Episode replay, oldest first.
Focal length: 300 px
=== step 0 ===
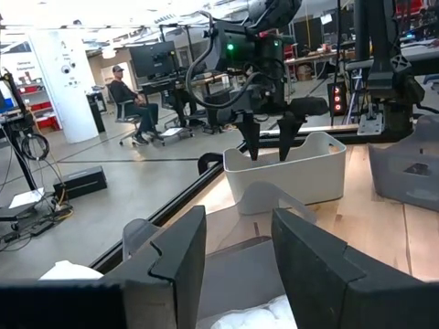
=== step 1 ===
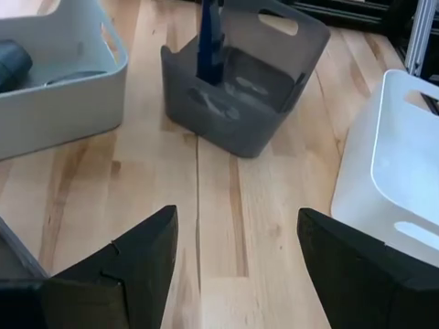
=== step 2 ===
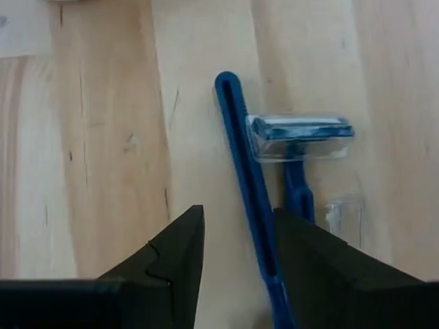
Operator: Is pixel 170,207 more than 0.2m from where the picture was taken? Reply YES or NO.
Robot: NO
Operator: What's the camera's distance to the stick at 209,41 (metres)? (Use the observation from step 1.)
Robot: 0.30m
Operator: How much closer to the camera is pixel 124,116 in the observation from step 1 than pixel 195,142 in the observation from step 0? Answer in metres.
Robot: 3.19m
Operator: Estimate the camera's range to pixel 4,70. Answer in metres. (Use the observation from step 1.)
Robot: 0.28m
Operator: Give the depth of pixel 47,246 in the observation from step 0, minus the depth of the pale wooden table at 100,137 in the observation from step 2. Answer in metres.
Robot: 2.08m
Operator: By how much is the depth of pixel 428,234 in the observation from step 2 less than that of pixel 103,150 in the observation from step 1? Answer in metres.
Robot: 0.17m
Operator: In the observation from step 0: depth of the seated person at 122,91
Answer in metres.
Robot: 4.03m
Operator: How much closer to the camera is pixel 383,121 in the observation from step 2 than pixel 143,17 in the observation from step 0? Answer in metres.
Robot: 4.39m
